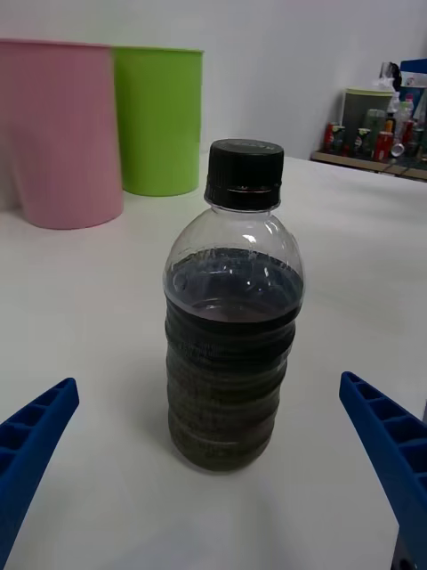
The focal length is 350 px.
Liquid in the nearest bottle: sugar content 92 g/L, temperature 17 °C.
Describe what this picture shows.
A clear plastic container of dark liquid stands between two blue gripper fingers, with a pink bin and a green bin behind it and a cluster of assorted items in the far background.
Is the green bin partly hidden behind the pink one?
Yes, the pink bin overlaps part of the green bin.
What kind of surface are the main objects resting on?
A smooth white tabletop
please estimate depth for the bottle at column 233, row 312
Tell me briefly.
Roughly 5.8 in from the viewpoint.
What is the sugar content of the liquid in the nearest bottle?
The sugar content is 92 g/L.
